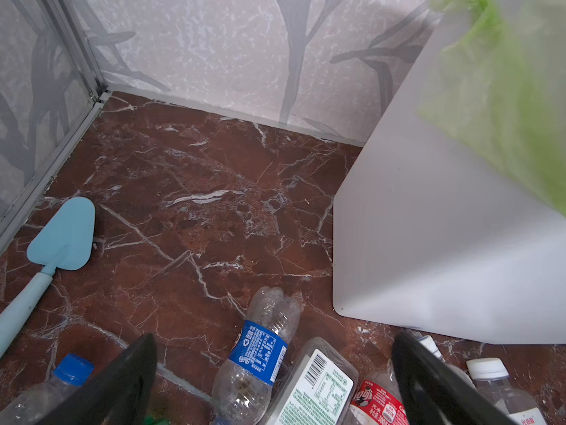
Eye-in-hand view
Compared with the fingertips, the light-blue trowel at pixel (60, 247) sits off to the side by 272 mm left.
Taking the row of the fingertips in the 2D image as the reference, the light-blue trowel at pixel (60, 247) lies above it.
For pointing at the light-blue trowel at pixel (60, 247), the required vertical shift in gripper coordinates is down.
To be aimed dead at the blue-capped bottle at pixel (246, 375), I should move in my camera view down.
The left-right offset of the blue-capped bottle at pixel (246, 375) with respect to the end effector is 27 mm left.
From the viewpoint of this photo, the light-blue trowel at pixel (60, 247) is 306 mm away.
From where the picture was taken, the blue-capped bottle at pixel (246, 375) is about 242 mm away.
